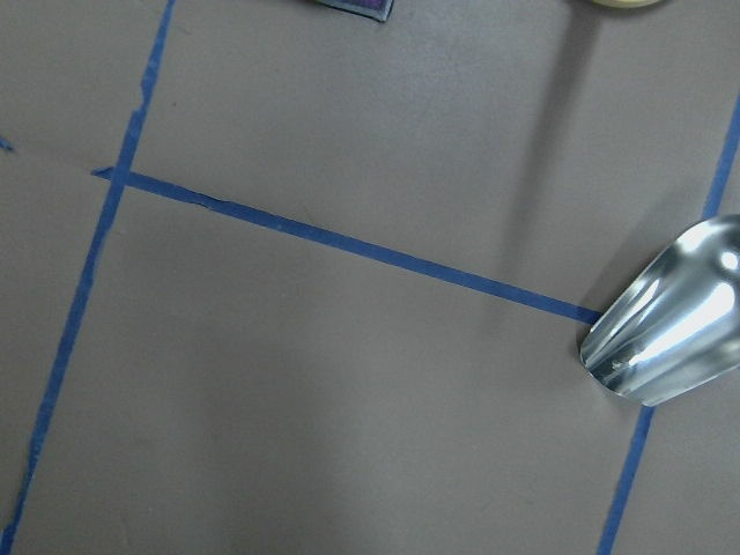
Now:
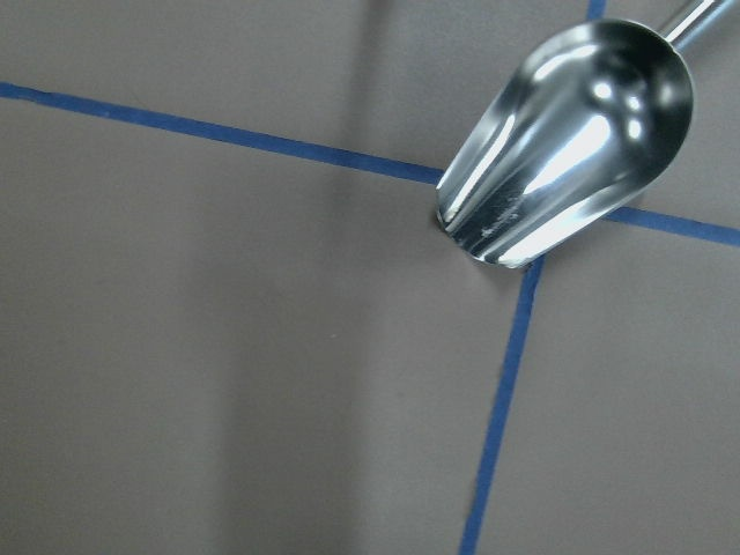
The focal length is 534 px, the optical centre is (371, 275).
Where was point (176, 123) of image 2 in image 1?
[345, 242]
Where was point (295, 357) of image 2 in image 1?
[437, 464]
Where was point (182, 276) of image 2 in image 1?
[338, 384]
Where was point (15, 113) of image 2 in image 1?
[187, 217]
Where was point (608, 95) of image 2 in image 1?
[736, 267]
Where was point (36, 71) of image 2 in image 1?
[212, 178]
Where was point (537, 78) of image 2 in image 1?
[686, 250]
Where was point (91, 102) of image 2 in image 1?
[265, 214]
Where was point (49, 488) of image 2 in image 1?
out of view
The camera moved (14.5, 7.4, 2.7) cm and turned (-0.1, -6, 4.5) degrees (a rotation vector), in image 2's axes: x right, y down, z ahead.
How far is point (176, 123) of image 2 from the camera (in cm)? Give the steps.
In image 1: (345, 242)
Lens distortion: small
Corrected for the turn = (345, 242) rotated by (0.1, 6, -4.5) degrees = (398, 241)
Disparity in x = 398 - 176 = 222 px
Pixels from centre = 398 - 371 = 27 px
Depth = (focal length · move right - pixels from centre · move ahead) / disparity = (534 · 14.5 - 27 · 2.7) / 222 = (7743 - 72.9) / 222 = 7670.1 / 222 = 34.6 cm
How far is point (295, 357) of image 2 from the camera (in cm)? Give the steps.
In image 1: (437, 464)
Lens distortion: small
Corrected for the turn = (437, 464) rotated by (0.1, 6, -4.5) degrees = (510, 459)
Disparity in x = 510 - 295 = 215 px
Pixels from centre = 510 - 371 = 139 px
Depth = (focal length · move right - pixels from centre · move ahead) / disparity = (534 · 14.5 - 139 · 2.7) / 215 = (7743 - 375.3) / 215 = 7367.7 / 215 = 34.3 cm
